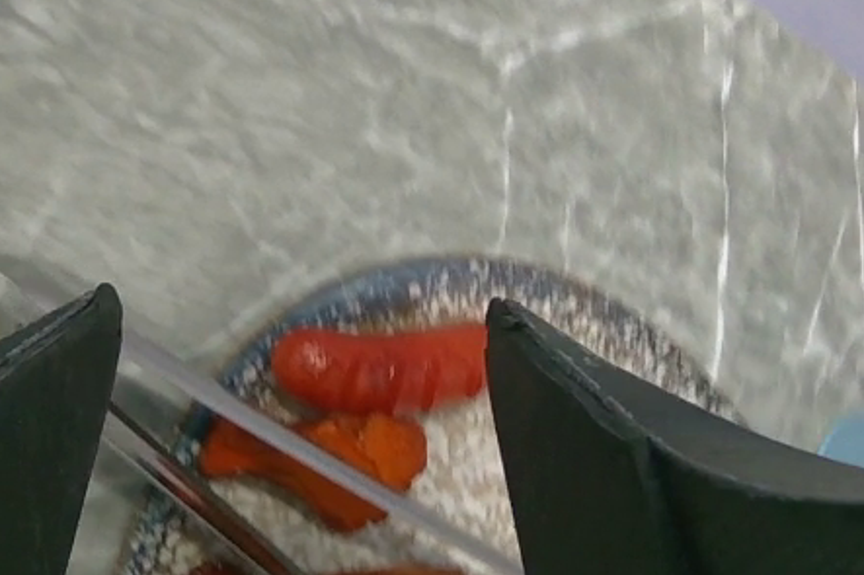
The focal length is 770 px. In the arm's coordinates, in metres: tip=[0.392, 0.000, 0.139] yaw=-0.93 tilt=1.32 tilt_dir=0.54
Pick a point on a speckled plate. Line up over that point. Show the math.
Speckled plate: at (418, 293)
Going straight down, the gripper lands at: (182, 402)
Offset right in the picture ~ 0.084 m
Offset up in the picture ~ 0.048 m
Picture right, in the arm's axes = (cos(yaw), sin(yaw)) = (cos(-0.93), sin(-0.93)) = (0.598, -0.802)
Picture up, in the arm's axes = (-sin(yaw), cos(yaw)) = (0.802, 0.598)
Move = offset right * picture right + offset up * picture up = 0.084 * (0.598, -0.802) + 0.048 * (0.802, 0.598) = (0.089, -0.039) m
Goal = tip + move = (0.392, 0.000) + (0.089, -0.039) = (0.481, -0.039) m
Distance to move = sqrt(0.089**2 + (-0.039)**2) = 0.097 m
Lined up already (within 0.02 m)? 0.097 >= 0.02, so no
